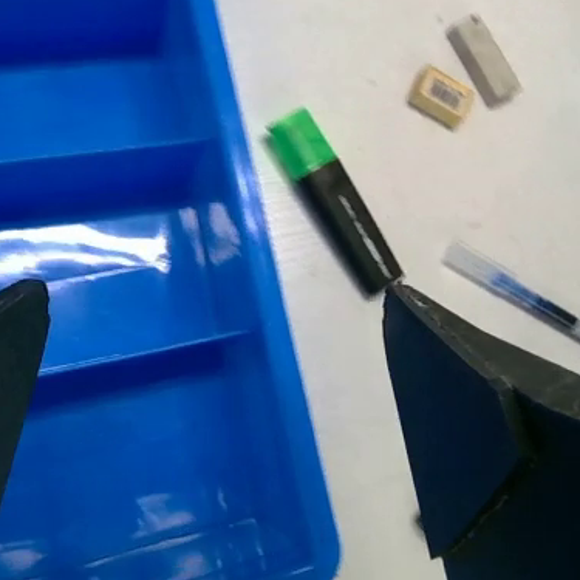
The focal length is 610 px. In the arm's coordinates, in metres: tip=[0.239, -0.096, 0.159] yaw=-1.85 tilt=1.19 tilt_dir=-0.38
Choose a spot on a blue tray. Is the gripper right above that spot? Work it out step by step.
Blue tray: pixel (217, 160)
Where the gripper would land: (148, 348)
Gap right in the picture: about 0.018 m
Gap up in the picture: about 0.070 m
Picture right, in the arm's axes = (cos(yaw), sin(yaw)) = (cos(-1.85), sin(-1.85)) = (-0.276, -0.961)
Picture up, in the arm's axes = (-sin(yaw), cos(yaw)) = (0.961, -0.276)
Move = gap right * picture right + gap up * picture up = 0.018 * (-0.276, -0.961) + 0.070 * (0.961, -0.276) = (0.062, -0.037) m
Target = tip + move = (0.239, -0.096) + (0.062, -0.037) = (0.301, -0.133) m
Distance to move = sqrt(0.062^2 + (-0.037)^2) = 0.072 m
Lined up (within 0.02 m)? 0.072 >= 0.02, so no
